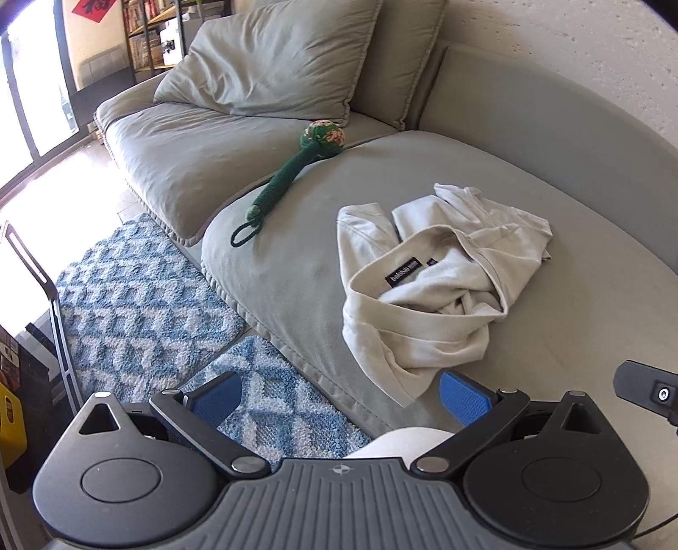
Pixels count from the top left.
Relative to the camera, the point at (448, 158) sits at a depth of 0.549 m.
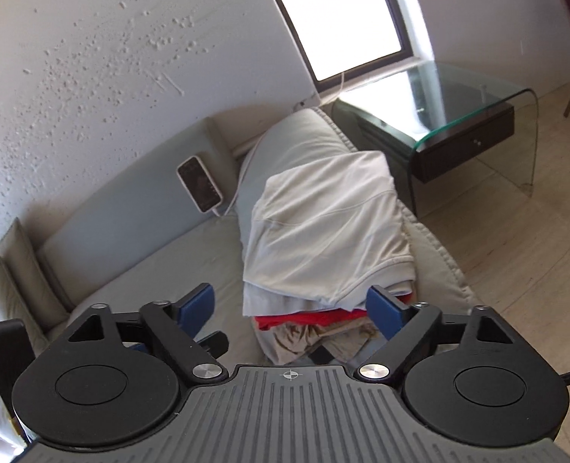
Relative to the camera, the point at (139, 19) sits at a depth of 0.572 m.
